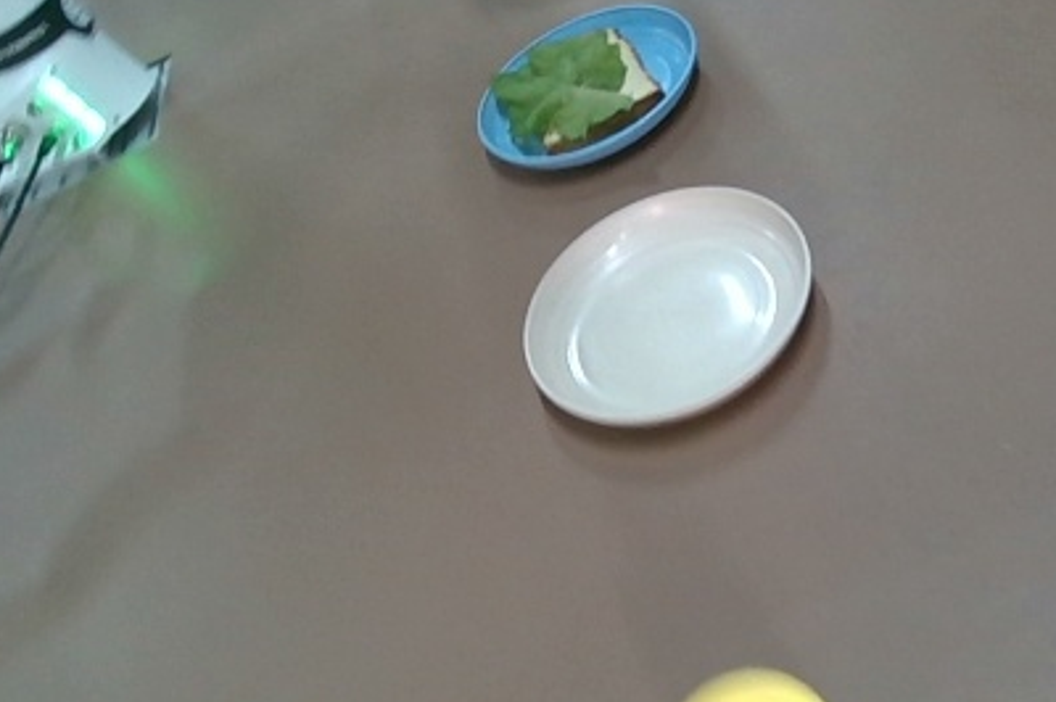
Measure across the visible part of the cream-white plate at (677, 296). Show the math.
Real size ≈ 19.6 cm
Opposite edges: (527, 354), (810, 259)
Size in pixels = √((810 − 527)² + (354 − 259)²) = 299 px
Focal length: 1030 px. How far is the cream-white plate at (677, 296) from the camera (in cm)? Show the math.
Distance = focal length × real size ÷ size in pixels = 1030 × 19.6 ÷ 299 = 67.5 cm
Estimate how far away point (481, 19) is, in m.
1.034
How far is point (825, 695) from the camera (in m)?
0.495
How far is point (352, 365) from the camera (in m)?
0.778
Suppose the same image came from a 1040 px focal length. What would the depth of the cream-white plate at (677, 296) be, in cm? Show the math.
Distance = focal length × real size ÷ size in pixels = 1040 × 19.6 ÷ 299 = 68.2 cm
